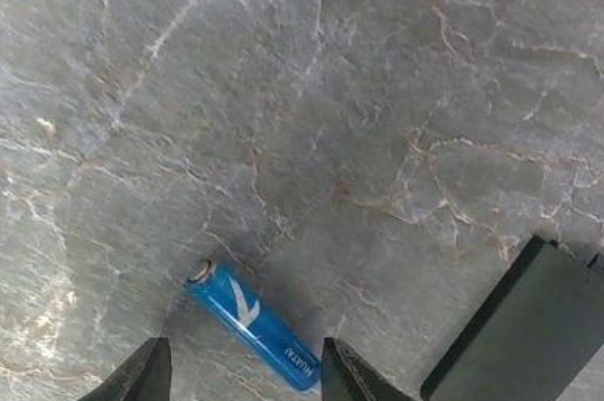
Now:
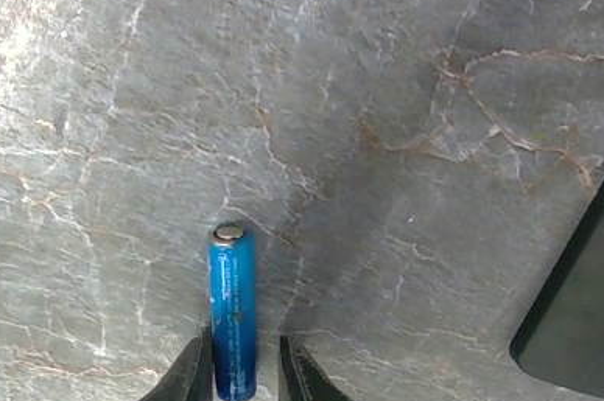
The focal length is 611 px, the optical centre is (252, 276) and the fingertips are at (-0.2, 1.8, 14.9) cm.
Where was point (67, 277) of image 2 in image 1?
[32, 275]
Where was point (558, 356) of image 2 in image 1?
[459, 400]
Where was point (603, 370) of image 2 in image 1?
out of view
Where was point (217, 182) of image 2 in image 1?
[200, 207]
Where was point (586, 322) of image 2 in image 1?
[485, 373]
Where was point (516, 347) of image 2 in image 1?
[426, 388]
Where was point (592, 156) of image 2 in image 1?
[511, 236]
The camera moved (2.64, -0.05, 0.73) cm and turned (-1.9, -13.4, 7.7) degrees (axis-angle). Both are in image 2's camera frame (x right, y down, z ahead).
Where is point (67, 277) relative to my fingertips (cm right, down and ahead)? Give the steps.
Match in image 1: (32, 275)
Lens distortion: small
Without the rotation = (32, 275) rotated by (1.9, 13.4, -7.7) degrees = (183, 274)
Shift in x = 183 - 67 = 116 px
Pixels from centre = 183 - 252 = -69 px
Depth = (focal length * move right - pixels from centre * move ahead) / shift = (611 * 2.64 - (-69) * 0.73) / 116 = (1613.04 - (-50.37)) / 116 = 1663.41 / 116 = 14.3 cm
Right of the camera = (x - centre x) * depth / focal length = (67 - 252) * 14.3 / 611 = -4.3 cm
Down from the camera = (y - centre y) * depth / focal length = (277 - 276) * 14.3 / 611 = 0.0 cm
Offset = (right, down, depth) - fingertips = (-4.3, 0.0, 14.3) - (-0.2, 1.8, 14.9) = (-4.1, -1.8, -0.6) cm
Between the fingers? maybe
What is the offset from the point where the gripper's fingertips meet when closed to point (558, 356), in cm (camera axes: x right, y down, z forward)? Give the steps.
Match in image 1: (459, 400)
Lens distortion: small
Without the rotation = (459, 400) rotated by (1.9, 13.4, -7.7) degrees = (649, 350)
Shift in x = 649 - 558 = 91 px
Pixels from centre = 649 - 252 = 397 px
Depth = (focal length * move right - pixels from centre * move ahead) / shift = (611 * 2.64 - 397 * 0.73) / 91 = (1613.04 - 289.81) / 91 = 1323.23 / 91 = 14.5 cm
Right of the camera = (x - centre x) * depth / focal length = (558 - 252) * 14.5 / 611 = 7.3 cm
Down from the camera = (y - centre y) * depth / focal length = (356 - 276) * 14.5 / 611 = 1.9 cm
Offset = (right, down, depth) - fingertips = (7.3, 1.9, 14.5) - (-0.2, 1.8, 14.9) = (7.5, 0.1, -0.4) cm
Between the fingers? no
